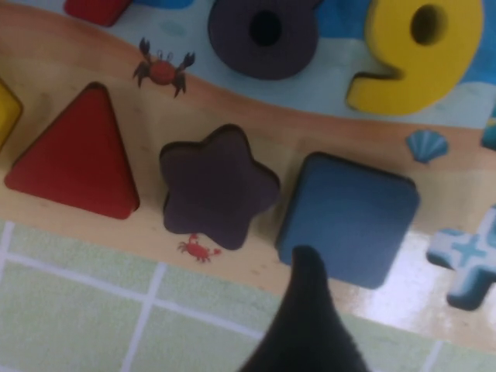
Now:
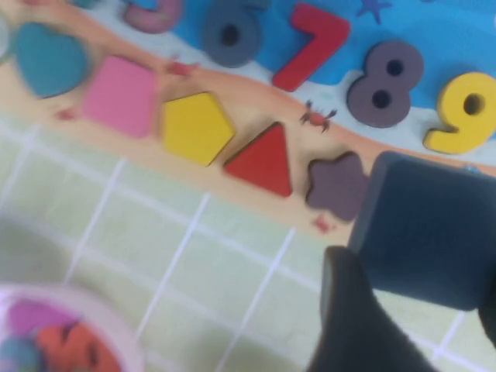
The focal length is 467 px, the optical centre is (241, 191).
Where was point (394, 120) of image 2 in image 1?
[294, 65]
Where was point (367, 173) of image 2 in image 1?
[262, 160]
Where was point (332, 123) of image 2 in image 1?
[190, 78]
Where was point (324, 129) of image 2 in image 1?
[177, 89]
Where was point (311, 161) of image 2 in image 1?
[163, 148]
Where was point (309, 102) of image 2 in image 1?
[145, 43]
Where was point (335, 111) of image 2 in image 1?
[191, 56]
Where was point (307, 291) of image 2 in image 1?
[195, 337]
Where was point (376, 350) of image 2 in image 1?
on the gripper
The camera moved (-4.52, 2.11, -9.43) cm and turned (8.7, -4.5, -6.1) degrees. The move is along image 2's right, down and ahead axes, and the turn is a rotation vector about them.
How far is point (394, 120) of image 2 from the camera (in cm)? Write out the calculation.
Match in image 1: (294, 65)
Lens distortion: small
Without the rotation = (294, 65) rotated by (-8.7, 4.5, 6.1) degrees = (339, 146)
Shift in x = 339 - 394 = -55 px
Pixels from centre = 339 - 241 = 98 px
Depth = (focal length * move right - pixels from centre * move ahead) / shift = (467 * (-4.52) - 98 * (-9.43)) / (-55) = (-2110.84 - (-924.14)) / (-55) = -1186.7 / (-55) = 21.6 cm
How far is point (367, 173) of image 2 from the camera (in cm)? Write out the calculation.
Match in image 1: (262, 160)
Lens distortion: small
Without the rotation = (262, 160) rotated by (-8.7, 4.5, 6.1) degrees = (298, 235)
Shift in x = 298 - 367 = -69 px
Pixels from centre = 298 - 241 = 57 px
Depth = (focal length * move right - pixels from centre * move ahead) / shift = (467 * (-4.52) - 57 * (-9.43)) / (-69) = (-2110.84 - (-537.51)) / (-69) = -1573.33 / (-69) = 22.8 cm
